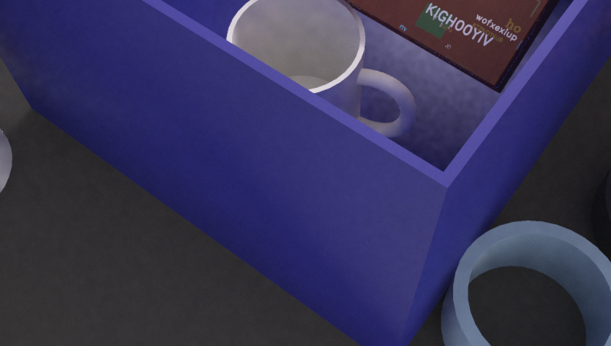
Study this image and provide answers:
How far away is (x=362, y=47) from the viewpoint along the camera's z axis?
42.3 centimetres

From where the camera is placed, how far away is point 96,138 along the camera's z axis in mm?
469

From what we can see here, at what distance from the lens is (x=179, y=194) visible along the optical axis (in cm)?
44.2

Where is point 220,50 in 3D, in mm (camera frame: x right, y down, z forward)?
(-30, -43, 265)

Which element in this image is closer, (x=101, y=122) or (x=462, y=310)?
(x=462, y=310)

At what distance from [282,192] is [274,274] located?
11.9 cm

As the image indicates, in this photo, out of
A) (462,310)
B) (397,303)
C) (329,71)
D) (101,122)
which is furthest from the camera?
(329,71)

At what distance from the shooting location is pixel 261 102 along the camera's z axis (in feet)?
0.904

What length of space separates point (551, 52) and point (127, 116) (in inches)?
8.69

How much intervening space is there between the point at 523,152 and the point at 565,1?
0.222 metres

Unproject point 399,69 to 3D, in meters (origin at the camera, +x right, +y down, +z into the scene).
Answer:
(0.066, -0.072, 0.525)

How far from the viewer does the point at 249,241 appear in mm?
421

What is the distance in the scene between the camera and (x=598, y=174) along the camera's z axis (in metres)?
0.485

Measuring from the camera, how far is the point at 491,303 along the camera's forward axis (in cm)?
44.5

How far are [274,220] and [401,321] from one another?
0.255 feet

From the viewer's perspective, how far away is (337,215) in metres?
0.310

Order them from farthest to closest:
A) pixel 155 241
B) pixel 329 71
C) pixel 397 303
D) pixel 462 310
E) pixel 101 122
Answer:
pixel 329 71
pixel 155 241
pixel 101 122
pixel 462 310
pixel 397 303

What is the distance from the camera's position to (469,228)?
36.3 centimetres

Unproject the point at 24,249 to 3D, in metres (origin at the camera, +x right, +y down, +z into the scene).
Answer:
(-0.176, 0.047, 0.469)

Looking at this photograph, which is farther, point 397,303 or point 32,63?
point 32,63

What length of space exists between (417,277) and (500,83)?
6.21 inches

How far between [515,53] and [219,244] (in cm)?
20.9
